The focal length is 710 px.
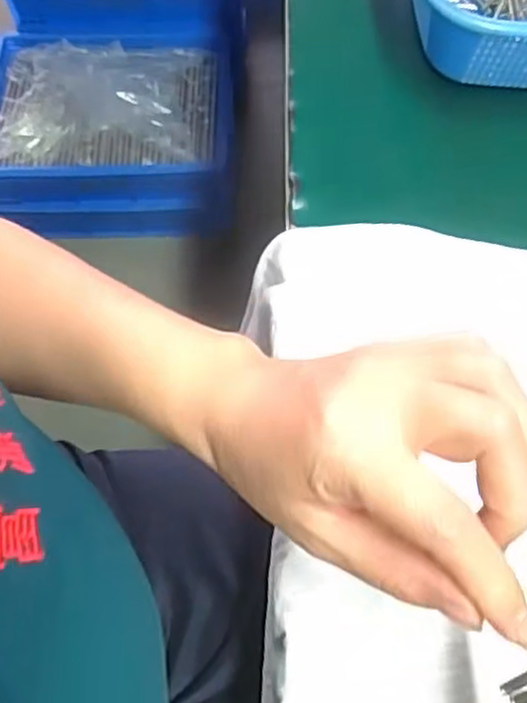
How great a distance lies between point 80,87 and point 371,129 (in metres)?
0.824

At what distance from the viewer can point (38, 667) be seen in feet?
0.748

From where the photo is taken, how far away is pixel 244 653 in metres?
0.446

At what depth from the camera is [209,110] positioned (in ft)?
3.690

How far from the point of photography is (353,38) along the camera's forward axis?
463 mm

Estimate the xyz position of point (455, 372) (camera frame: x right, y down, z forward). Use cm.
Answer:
(6.3, 0.4, 23.4)

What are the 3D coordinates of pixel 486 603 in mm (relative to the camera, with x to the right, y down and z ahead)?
(65, 68, 220)

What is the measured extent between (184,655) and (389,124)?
13.46 inches

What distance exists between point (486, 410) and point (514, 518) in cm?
3.3

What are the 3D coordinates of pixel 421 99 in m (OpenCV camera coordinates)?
(0.108, -0.173, 0.454)

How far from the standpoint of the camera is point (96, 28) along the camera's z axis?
1151 millimetres

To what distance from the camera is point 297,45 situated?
1.525 feet

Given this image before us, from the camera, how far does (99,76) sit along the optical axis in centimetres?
112.7

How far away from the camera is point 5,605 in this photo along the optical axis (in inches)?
8.77

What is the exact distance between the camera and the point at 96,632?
0.805 ft
